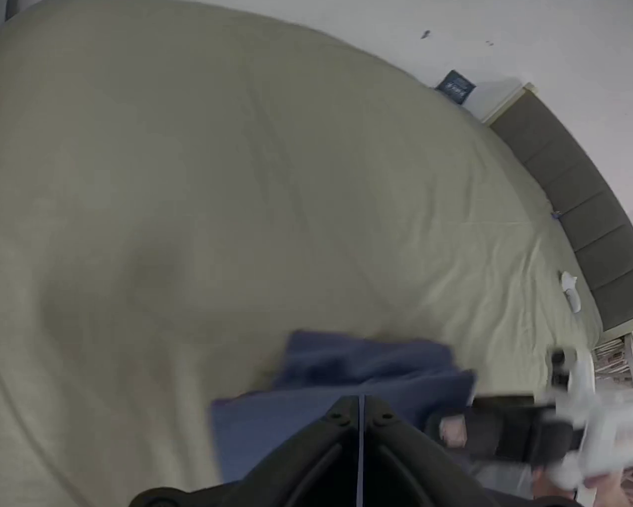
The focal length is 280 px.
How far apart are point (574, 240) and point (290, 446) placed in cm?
120.8

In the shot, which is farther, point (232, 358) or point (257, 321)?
point (257, 321)

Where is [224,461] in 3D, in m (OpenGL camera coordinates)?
(-0.072, -0.142, -0.158)

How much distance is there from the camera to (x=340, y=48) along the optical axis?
28.98 inches

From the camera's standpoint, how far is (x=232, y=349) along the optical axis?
0.208 meters

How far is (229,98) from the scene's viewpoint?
36.4 cm

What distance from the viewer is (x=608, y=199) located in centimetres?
64.3

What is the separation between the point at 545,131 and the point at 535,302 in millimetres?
943

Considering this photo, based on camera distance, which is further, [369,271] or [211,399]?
[369,271]

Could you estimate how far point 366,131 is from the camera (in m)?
0.477

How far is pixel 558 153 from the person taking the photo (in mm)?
841

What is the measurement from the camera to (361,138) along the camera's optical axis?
0.455 metres

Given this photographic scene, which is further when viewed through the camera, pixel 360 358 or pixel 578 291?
pixel 578 291

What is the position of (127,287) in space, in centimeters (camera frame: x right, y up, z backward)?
(-15.2, -2.3, -19.5)

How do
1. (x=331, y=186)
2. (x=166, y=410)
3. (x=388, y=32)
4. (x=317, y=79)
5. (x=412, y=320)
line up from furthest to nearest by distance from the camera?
(x=388, y=32) → (x=317, y=79) → (x=331, y=186) → (x=412, y=320) → (x=166, y=410)

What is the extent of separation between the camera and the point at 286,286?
0.842 feet

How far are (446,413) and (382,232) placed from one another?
0.764 feet

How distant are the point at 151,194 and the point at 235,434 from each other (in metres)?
0.221

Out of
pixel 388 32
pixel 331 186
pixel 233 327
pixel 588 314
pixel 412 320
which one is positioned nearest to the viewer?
pixel 233 327

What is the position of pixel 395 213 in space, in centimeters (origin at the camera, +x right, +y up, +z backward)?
(11.0, 5.8, -38.6)

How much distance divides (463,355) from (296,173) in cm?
31.1

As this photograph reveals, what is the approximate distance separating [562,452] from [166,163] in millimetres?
435

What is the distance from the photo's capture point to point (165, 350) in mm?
186
